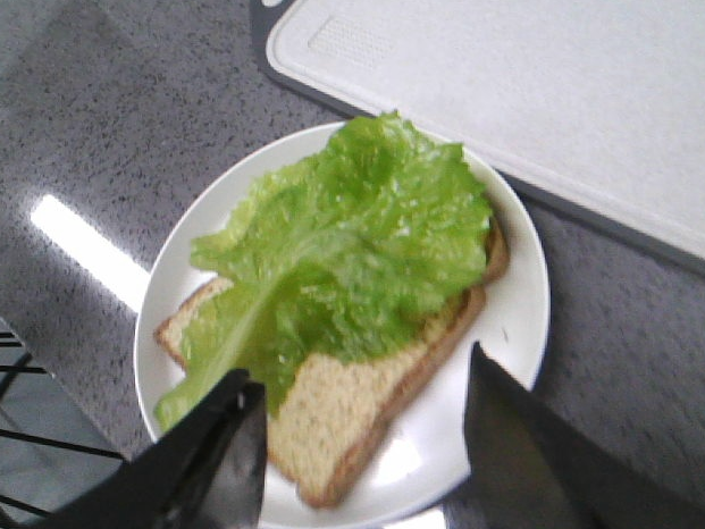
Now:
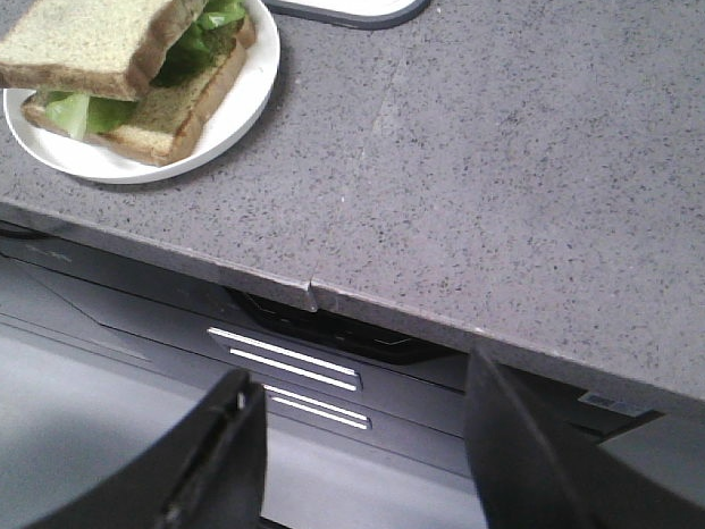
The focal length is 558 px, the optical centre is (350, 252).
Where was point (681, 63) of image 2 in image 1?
out of view
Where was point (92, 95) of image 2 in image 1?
hidden
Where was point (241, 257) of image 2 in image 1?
out of view
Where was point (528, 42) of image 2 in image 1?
out of view
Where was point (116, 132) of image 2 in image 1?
hidden
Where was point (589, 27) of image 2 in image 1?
out of view
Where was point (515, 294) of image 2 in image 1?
out of view
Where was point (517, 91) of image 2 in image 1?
out of view
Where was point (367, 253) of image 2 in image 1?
out of view
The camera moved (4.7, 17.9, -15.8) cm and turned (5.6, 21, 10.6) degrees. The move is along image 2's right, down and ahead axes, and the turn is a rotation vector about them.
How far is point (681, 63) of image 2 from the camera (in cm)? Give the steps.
Match in image 1: out of view, so can't triangulate
Estimated depth ~ 36.7 cm
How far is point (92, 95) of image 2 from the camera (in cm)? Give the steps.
Match in image 1: hidden, so can't triangulate
Estimated depth ~ 32.1 cm
